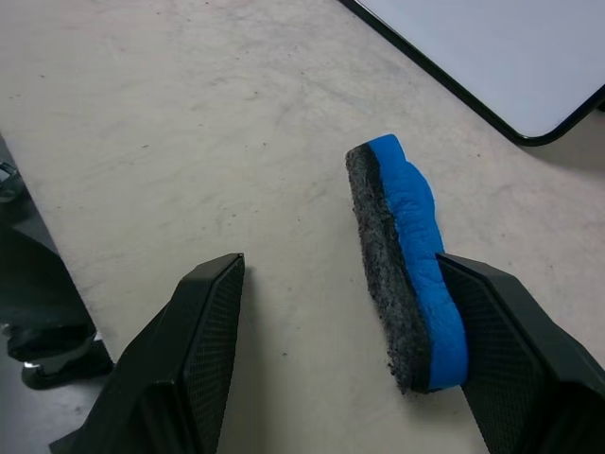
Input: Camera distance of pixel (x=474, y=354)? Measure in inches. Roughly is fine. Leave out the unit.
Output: 3
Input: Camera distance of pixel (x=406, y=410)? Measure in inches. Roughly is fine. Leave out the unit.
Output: 4
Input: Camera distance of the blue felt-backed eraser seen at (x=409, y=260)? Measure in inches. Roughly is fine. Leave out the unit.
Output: 4
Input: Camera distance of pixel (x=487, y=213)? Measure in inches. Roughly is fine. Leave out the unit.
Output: 6
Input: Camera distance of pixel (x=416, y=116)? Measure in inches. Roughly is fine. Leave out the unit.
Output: 7
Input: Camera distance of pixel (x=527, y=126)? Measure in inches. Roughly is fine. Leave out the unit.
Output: 6
